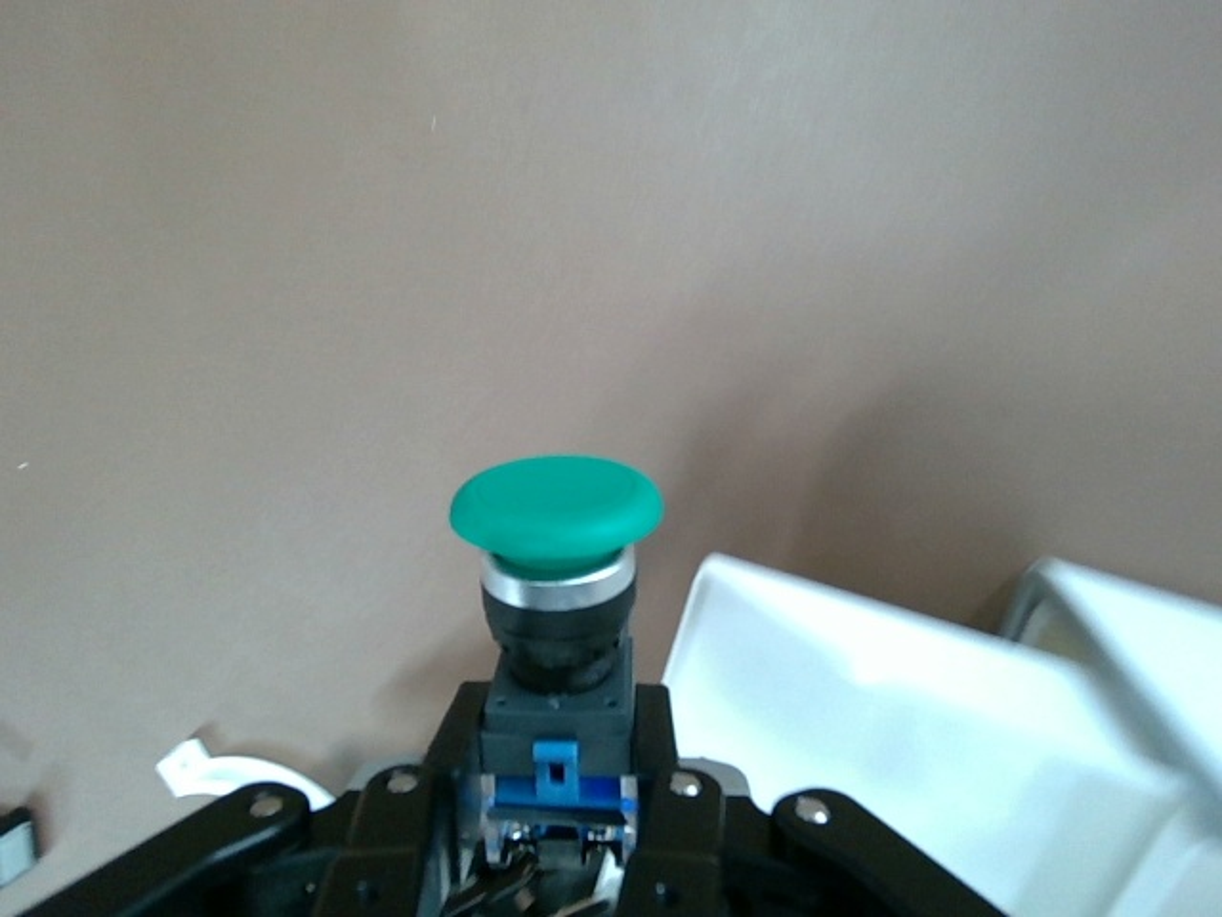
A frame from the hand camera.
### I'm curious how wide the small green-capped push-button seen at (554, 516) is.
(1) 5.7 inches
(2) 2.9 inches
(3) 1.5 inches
(3) 1.5 inches

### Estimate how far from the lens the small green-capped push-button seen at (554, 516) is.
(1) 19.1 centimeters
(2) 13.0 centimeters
(2) 13.0 centimeters

